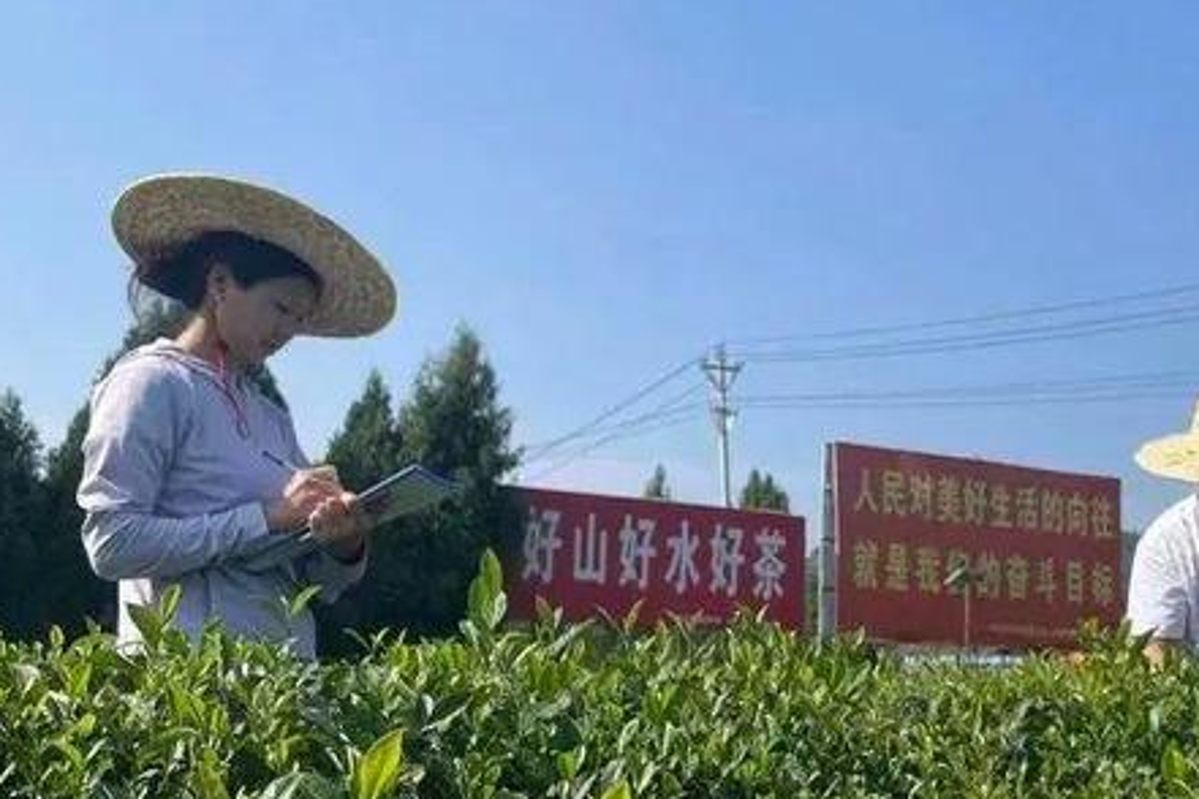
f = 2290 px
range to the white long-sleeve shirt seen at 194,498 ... 3.29 meters
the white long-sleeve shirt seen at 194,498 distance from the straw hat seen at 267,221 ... 0.63 meters
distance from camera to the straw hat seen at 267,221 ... 3.72 meters
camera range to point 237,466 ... 3.33 meters
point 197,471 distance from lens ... 3.29 meters
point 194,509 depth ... 3.30 meters
